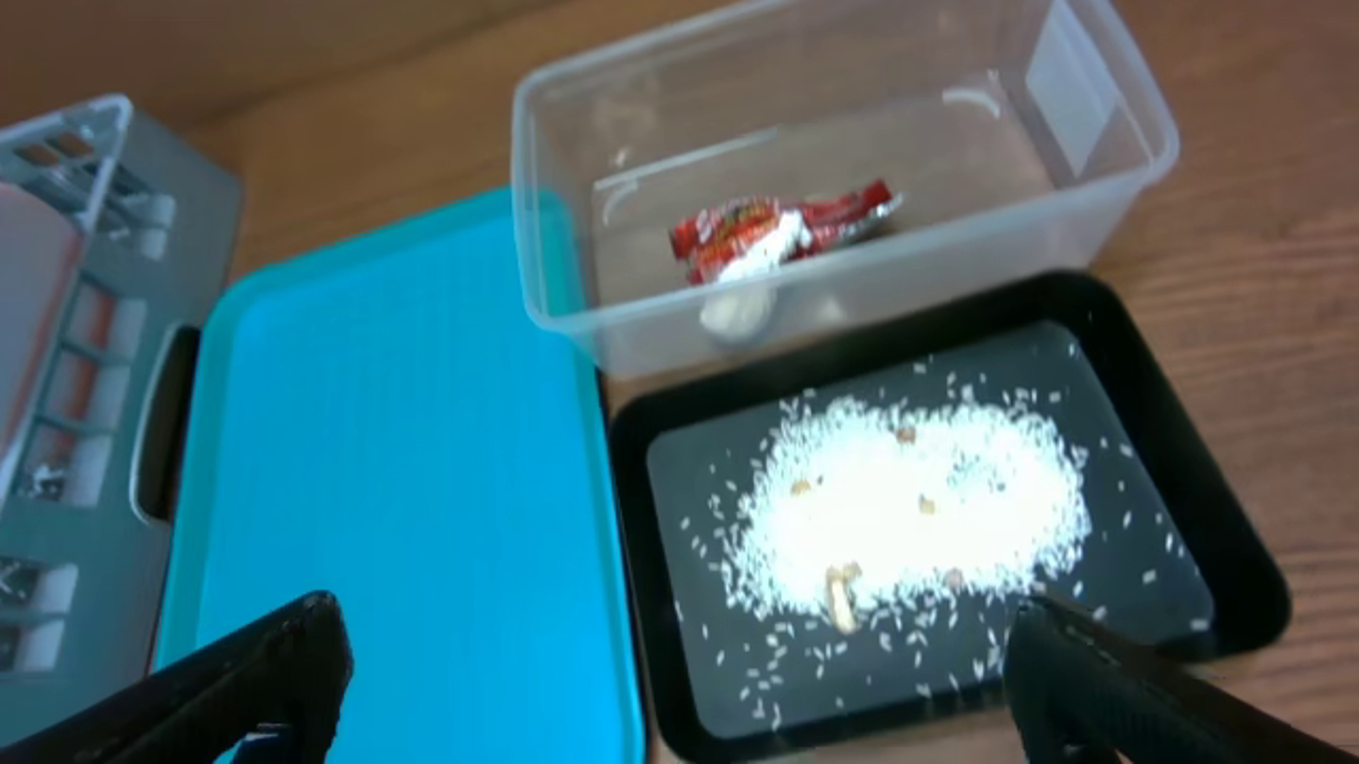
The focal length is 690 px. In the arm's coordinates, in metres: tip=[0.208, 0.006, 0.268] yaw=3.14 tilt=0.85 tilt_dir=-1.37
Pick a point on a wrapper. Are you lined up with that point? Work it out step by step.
Wrapper: at (778, 223)
Spot straight below the gripper: (802, 662)
Gap right in the image ≈ 0.004 m
Gap up in the image ≈ 0.246 m
Image right, in the arm's axes = (cos(yaw), sin(yaw)) = (cos(3.14), sin(3.14)) = (-1.000, 0.002)
Image up, in the arm's axes = (-sin(yaw), cos(yaw)) = (-0.002, -1.000)
Move = gap right × image right + gap up × image up = 0.004 × (-1.000, 0.002) + 0.246 × (-0.002, -1.000) = (-0.004, -0.246) m
Goal = tip + move = (0.208, 0.006) + (-0.004, -0.246) = (0.204, -0.240) m
Distance to move = √((-0.004)² + (-0.246)²) = 0.246 m
Lined up (within 0.02 m)? 0.246 ≥ 0.02, so no
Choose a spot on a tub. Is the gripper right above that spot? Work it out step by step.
Tub: at (1105, 128)
Spot straight below the gripper: (802, 662)
Gap right in the image ≈ 0.175 m
Gap up in the image ≈ 0.253 m
Image right, in the arm's axes = (cos(yaw), sin(yaw)) = (cos(3.14), sin(3.14)) = (-1.000, 0.002)
Image up, in the arm's axes = (-sin(yaw), cos(yaw)) = (-0.002, -1.000)
Move = gap right × image right + gap up × image up = 0.175 × (-1.000, 0.002) + 0.253 × (-0.002, -1.000) = (-0.176, -0.253) m
Goal = tip + move = (0.208, 0.006) + (-0.176, -0.253) = (0.032, -0.247) m
Distance to move = √((-0.176)² + (-0.253)²) = 0.308 m
Lined up (within 0.02 m)? 0.308 ≥ 0.02, so no
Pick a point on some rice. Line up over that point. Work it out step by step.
Rice: at (903, 499)
Spot straight below the gripper: (802, 662)
Gap right in the image ≈ 0.058 m
Gap up in the image ≈ 0.080 m
Image right, in the arm's axes = (cos(yaw), sin(yaw)) = (cos(3.14), sin(3.14)) = (-1.000, 0.002)
Image up, in the arm's axes = (-sin(yaw), cos(yaw)) = (-0.002, -1.000)
Move = gap right × image right + gap up × image up = 0.058 × (-1.000, 0.002) + 0.080 × (-0.002, -1.000) = (-0.058, -0.080) m
Goal = tip + move = (0.208, 0.006) + (-0.058, -0.080) = (0.150, -0.074) m
Distance to move = √((-0.058)² + (-0.080)²) = 0.099 m
Lined up before the move (within 0.02 m)? 0.099 ≥ 0.02, so no
